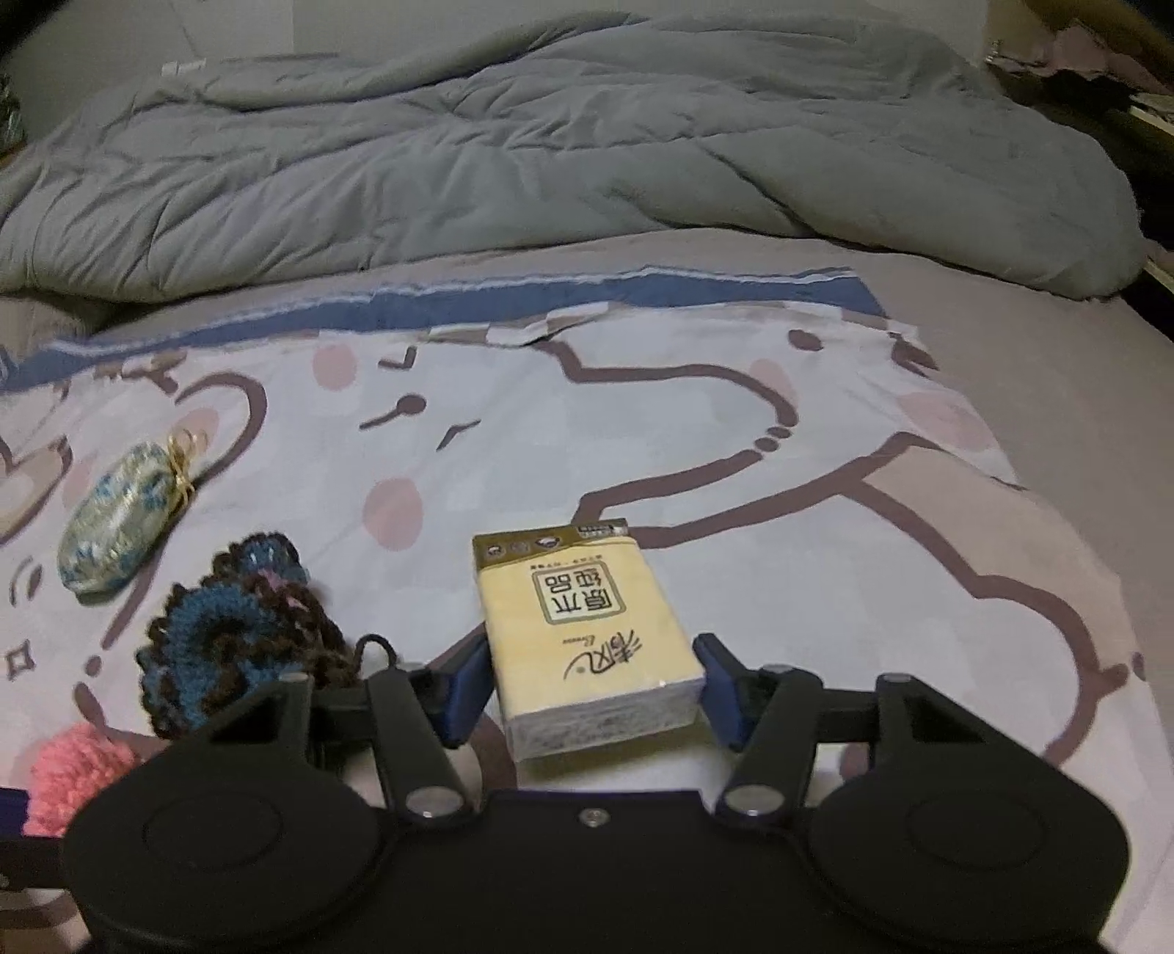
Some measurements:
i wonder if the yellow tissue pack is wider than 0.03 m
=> yep
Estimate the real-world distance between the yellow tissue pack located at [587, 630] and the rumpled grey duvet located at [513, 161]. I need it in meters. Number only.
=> 0.481
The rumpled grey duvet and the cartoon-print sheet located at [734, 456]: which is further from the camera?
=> rumpled grey duvet
